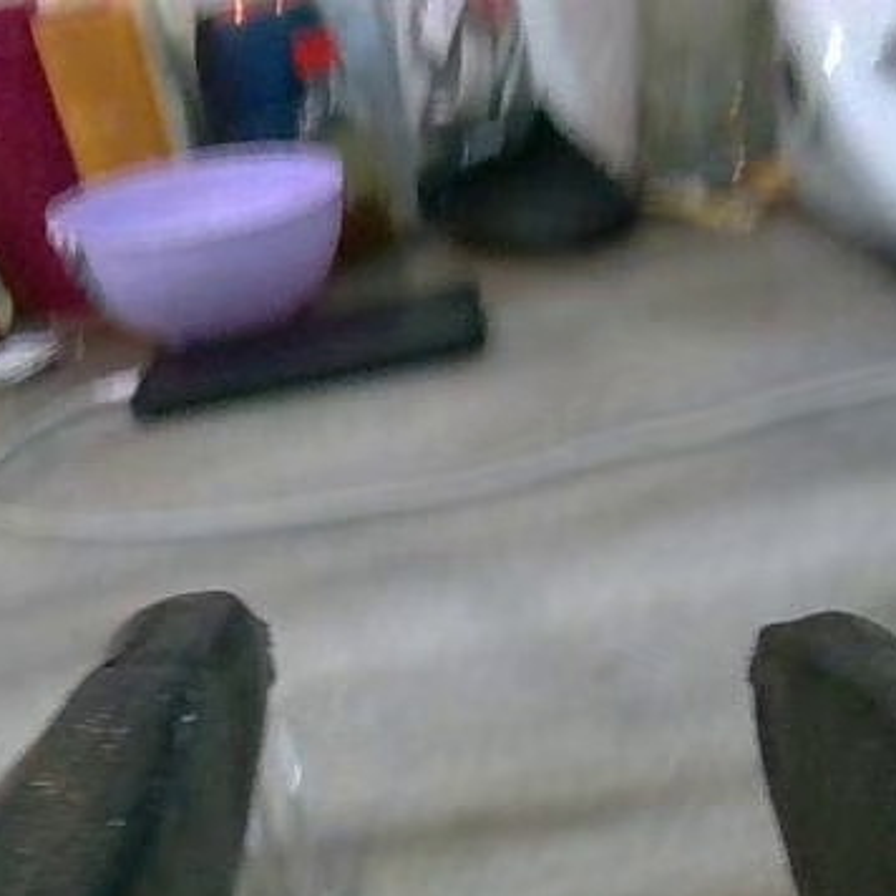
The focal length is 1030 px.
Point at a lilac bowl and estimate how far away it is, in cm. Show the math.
Location: (207, 245)
Opposite edges: (77, 274), (340, 216)
Size in pixels = sqrt((340 - 77)**2 + (274 - 216)**2) = 269 px
Real size ~ 12.1 cm
Distance from the camera = focal length * real size / size in pixels = 1030 * 12.1 / 269 = 46.3 cm
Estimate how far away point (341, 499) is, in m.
0.337
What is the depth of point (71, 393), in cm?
48.1
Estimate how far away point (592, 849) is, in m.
0.193
